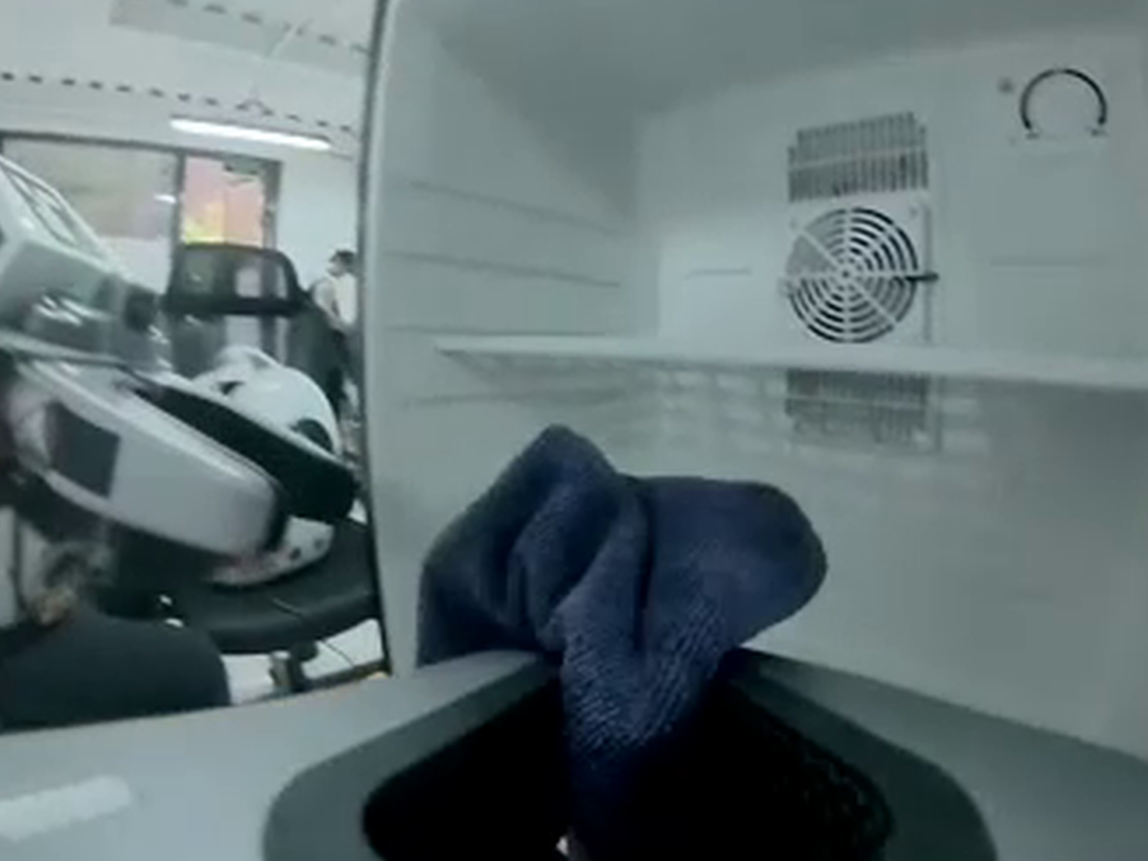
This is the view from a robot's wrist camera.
width (the round fan vent at [855, 278]) ... 83 millimetres
